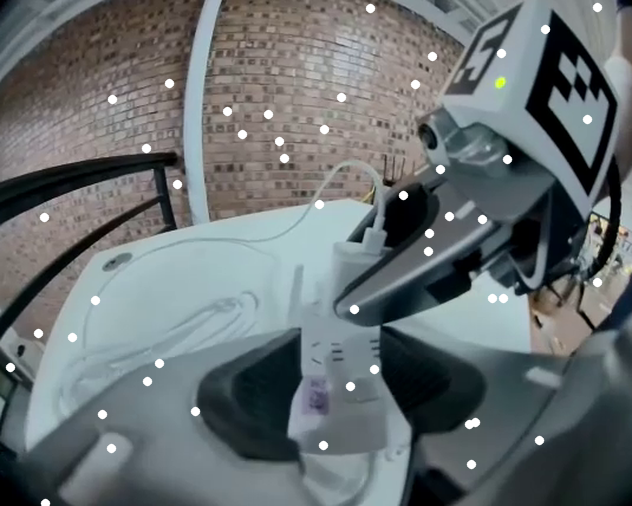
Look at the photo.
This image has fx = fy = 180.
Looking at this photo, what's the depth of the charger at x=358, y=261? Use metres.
~0.121 m

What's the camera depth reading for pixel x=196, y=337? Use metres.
~0.139 m

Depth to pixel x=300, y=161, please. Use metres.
~1.057 m

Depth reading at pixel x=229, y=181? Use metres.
~1.011 m

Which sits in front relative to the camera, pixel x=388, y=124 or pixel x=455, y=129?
pixel x=455, y=129

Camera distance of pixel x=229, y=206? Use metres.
~1.083 m

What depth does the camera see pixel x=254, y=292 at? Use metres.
~0.210 m

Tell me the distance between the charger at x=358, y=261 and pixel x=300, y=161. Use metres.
~1.115 m

